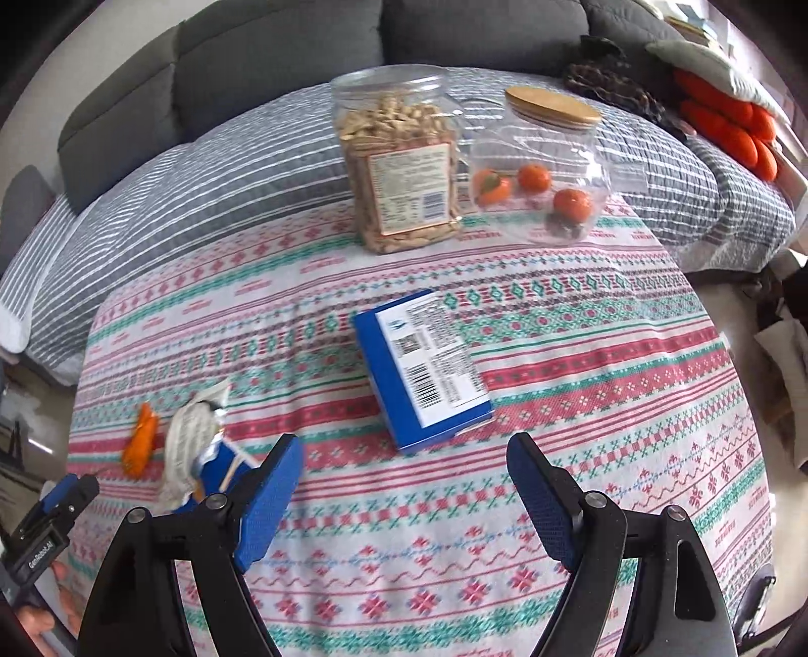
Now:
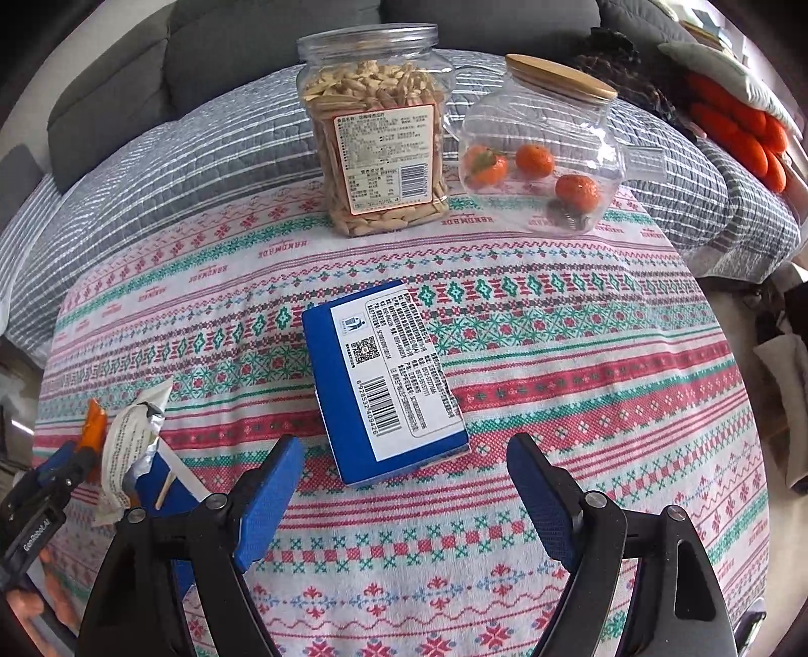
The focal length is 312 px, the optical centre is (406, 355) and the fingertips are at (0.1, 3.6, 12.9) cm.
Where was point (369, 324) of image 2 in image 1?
[409, 324]
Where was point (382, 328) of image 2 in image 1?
[420, 327]
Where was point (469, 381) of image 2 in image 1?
[490, 367]
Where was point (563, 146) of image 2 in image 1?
[558, 164]
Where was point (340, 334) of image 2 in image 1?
[387, 333]
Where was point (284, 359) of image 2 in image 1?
[336, 356]
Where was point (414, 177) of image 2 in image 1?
[434, 202]
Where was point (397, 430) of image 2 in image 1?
[438, 403]
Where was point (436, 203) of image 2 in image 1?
[452, 223]
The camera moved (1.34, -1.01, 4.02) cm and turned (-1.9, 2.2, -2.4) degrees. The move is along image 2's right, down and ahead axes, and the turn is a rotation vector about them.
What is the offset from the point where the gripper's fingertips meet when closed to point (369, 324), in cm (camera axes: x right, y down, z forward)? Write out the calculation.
Match in image 1: (409, 324)
Lens distortion: small
Corrected for the turn = (409, 324) rotated by (1.9, -2.2, 2.4) degrees = (399, 313)
Parallax in x = 399 - 369 = 30 px
Pixels from centre = 399 - 406 = -7 px
Depth = (focal length * move right - pixels from centre * move ahead) / parallax = (312 * 1.34 - (-7) * 4.02) / 30 = (418.08 - (-28.14)) / 30 = 446.22 / 30 = 14.9 cm
Right of the camera = (x - centre x) * depth / focal length = (369 - 406) * 14.9 / 312 = -1.8 cm
Down from the camera = (y - centre y) * depth / focal length = (324 - 355) * 14.9 / 312 = -1.5 cm
Offset = (right, down, depth) - fingertips = (-1.8, -1.5, 14.9) - (0.1, 3.6, 12.9) = (-1.9, -5.1, 2.0) cm
Is that point where the fingertips would close? no
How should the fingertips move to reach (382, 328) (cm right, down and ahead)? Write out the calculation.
Match in image 1: (420, 327)
Lens distortion: small
Corrected for the turn = (420, 327) rotated by (1.9, -2.2, 2.4) degrees = (409, 317)
Parallax in x = 409 - 382 = 27 px
Pixels from centre = 409 - 406 = 3 px
Depth = (focal length * move right - pixels from centre * move ahead) / parallax = (312 * 1.34 - 3 * 4.02) / 27 = (418.08 - 12.06) / 27 = 406.02 / 27 = 15.0 cm
Right of the camera = (x - centre x) * depth / focal length = (382 - 406) * 15.0 / 312 = -1.2 cm
Down from the camera = (y - centre y) * depth / focal length = (328 - 355) * 15.0 / 312 = -1.3 cm
Offset = (right, down, depth) - fingertips = (-1.2, -1.3, 15.0) - (0.1, 3.6, 12.9) = (-1.3, -4.9, 2.1) cm
Is that point where the fingertips would close? no
